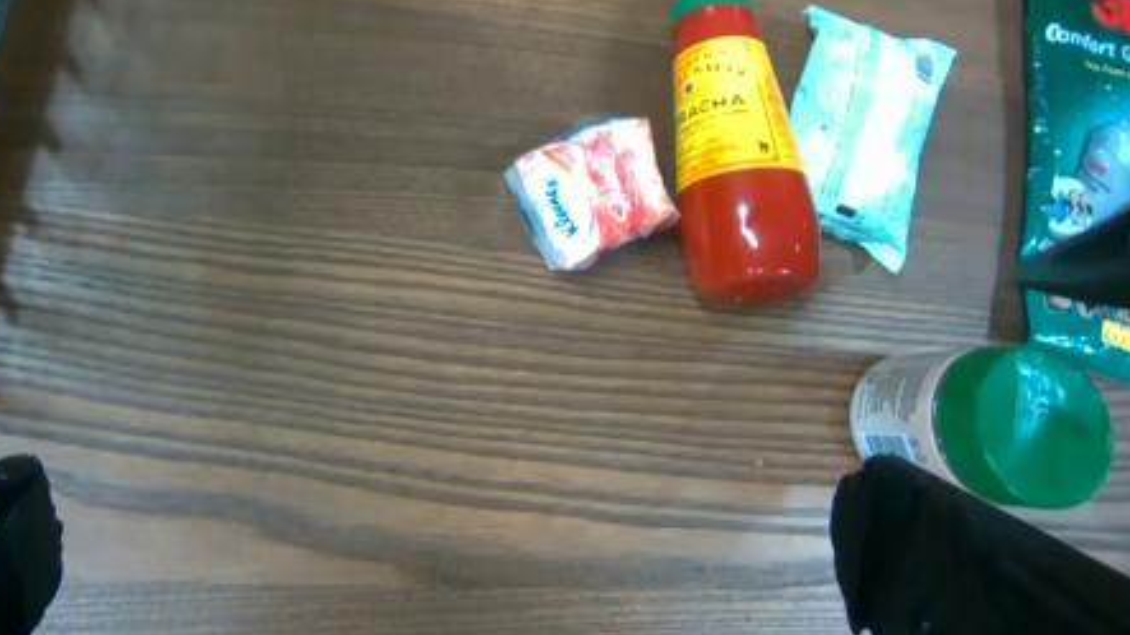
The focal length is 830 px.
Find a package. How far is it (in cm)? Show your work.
Position in the image: (873, 75)
Endpoints: (832, 235), (881, 32)
Apparent span = √((881 - 832)² + (235 - 32)²) = 209 px
Physical span ≈ 11.0 cm
Distance = focal length · physical span / apparent span = 830 · 11.0 / 209 = 43.7 cm
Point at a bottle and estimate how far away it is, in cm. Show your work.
Position in the image: (743, 187)
Endpoints: (677, 132), (786, 121)
Apparent span = √((786 - 677)² + (132 - 121)²) = 110 px
Physical span ≈ 4.9 cm
Distance = focal length · physical span / apparent span = 830 · 4.9 / 110 = 37.0 cm
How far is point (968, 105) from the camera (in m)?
0.466
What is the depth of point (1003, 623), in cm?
7.0
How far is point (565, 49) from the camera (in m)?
0.425
